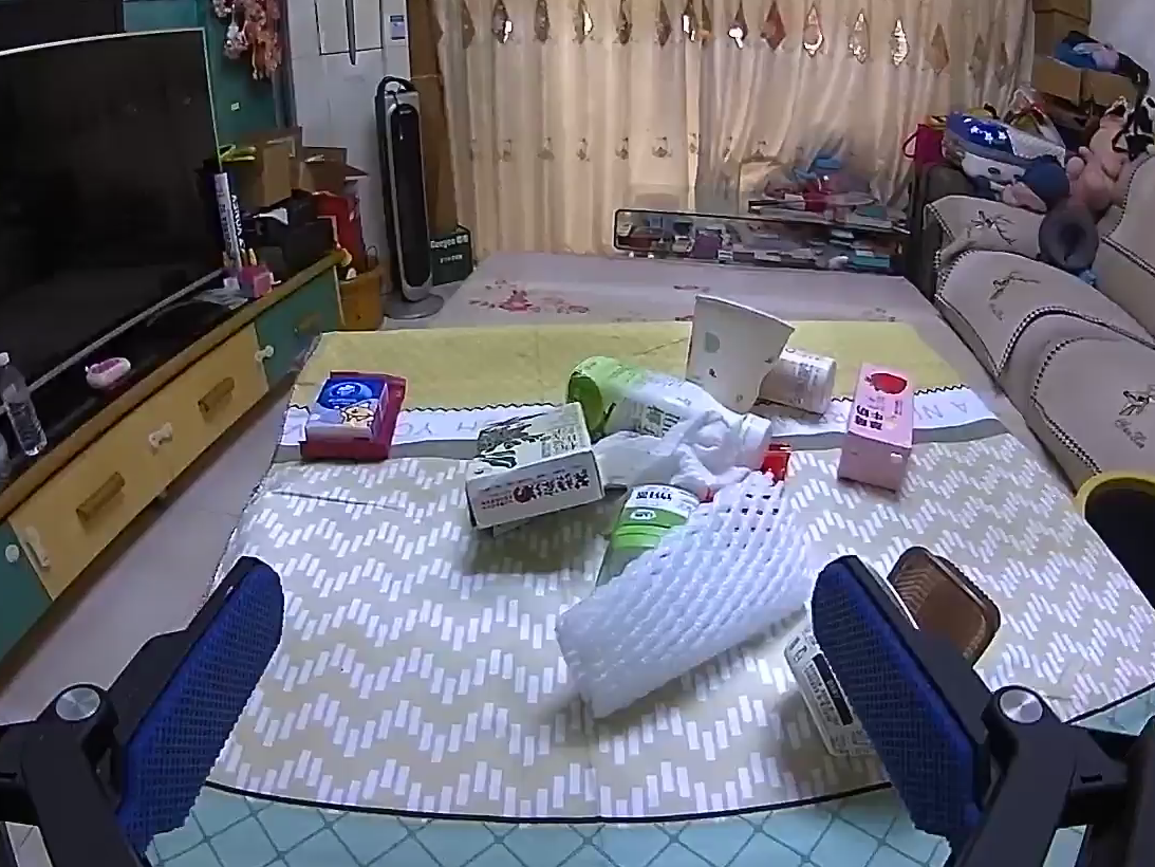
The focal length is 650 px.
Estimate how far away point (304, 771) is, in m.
0.257
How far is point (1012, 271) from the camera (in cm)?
162.6
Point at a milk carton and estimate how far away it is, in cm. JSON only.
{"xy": [535, 476], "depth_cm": 35.6}
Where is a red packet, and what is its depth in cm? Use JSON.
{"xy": [355, 412], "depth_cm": 49.3}
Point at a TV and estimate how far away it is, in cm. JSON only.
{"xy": [5, 222], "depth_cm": 117.9}
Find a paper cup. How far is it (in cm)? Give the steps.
Location: (736, 349)
Opposite edges: (691, 331), (770, 371)
Size in the image = sqrt((770 - 691)^2 + (371 - 331)^2) = 89 px
Real size: about 6.9 cm
Depth = focal length * real size / size in the image = 650 * 6.9 / 89 = 50.4 cm
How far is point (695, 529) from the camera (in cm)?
30.8
